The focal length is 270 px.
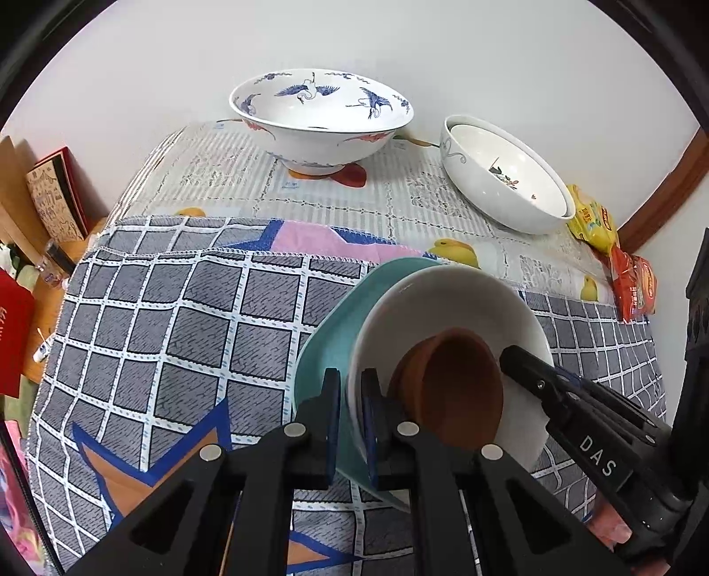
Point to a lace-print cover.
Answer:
(355, 200)

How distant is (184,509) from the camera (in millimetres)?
46

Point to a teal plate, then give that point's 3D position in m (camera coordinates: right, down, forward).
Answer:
(330, 341), at (-0.010, 0.017, 0.136)

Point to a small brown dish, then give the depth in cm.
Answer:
(461, 390), 12.9 cm

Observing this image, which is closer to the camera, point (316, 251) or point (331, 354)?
point (331, 354)

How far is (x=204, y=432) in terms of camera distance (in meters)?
0.132

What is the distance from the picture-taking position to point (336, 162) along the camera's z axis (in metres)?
0.220

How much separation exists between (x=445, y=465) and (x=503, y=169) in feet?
1.348

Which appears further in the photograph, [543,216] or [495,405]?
[543,216]

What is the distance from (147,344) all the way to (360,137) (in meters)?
0.218

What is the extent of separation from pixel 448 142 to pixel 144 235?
31.6 cm

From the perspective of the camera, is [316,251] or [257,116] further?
[257,116]

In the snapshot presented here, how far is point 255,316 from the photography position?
0.176m

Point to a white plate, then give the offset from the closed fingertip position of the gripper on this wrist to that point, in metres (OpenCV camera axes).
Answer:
[452,301], offset (0.056, -0.038, 0.011)

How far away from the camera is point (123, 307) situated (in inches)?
6.10

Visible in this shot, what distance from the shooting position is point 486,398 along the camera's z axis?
127 mm

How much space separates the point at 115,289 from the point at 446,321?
0.805 ft

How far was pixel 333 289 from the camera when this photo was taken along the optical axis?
0.191m

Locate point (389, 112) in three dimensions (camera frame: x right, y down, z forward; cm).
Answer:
(4.2, -21.6, 24.2)

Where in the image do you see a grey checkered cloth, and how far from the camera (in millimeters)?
[177,310], 154 millimeters

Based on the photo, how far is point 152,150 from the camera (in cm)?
24.9

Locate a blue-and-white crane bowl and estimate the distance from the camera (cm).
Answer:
[321, 120], 27.6 cm

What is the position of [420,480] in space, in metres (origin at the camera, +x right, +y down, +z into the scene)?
(0.017, 0.043, 0.057)
